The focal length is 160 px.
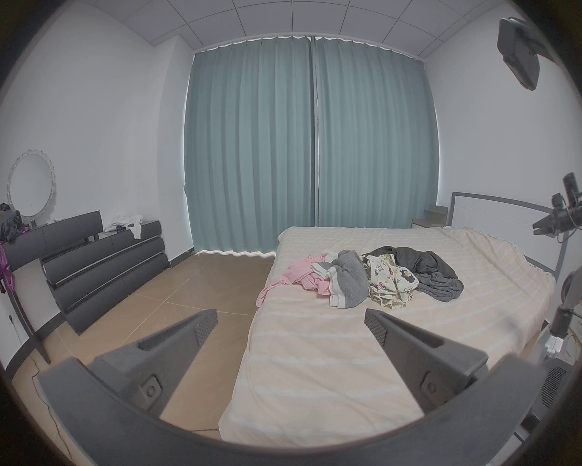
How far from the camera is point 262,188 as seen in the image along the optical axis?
1751mm

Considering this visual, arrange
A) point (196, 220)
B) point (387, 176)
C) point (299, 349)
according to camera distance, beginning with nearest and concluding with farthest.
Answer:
point (299, 349) → point (387, 176) → point (196, 220)

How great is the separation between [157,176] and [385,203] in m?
2.563

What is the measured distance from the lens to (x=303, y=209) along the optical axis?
177.9 cm

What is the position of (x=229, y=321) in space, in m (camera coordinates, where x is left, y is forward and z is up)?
(0.392, 0.893, -0.569)

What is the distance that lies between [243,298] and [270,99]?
204.6 centimetres

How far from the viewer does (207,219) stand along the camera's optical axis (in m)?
1.848

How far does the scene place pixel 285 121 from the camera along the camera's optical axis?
1.520m

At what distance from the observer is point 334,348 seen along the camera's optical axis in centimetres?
30.8

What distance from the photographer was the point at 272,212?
1822mm

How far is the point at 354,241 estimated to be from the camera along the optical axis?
1.062 metres

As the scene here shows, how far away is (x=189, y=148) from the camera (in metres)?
1.590

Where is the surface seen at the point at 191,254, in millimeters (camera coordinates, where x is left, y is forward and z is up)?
(1317, 1868, -289)

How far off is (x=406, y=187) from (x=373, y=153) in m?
0.609

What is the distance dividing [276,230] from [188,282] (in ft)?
3.630

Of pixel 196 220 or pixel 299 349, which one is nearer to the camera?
pixel 299 349

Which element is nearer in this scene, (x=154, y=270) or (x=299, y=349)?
(x=299, y=349)

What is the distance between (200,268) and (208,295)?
55.0 cm

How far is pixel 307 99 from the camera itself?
1437 millimetres

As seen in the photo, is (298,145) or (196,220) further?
(196,220)

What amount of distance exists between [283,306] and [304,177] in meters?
1.486

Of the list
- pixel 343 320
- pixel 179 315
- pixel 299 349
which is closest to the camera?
pixel 299 349

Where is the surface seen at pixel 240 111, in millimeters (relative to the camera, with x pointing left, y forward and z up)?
(576, 1491, 1398)
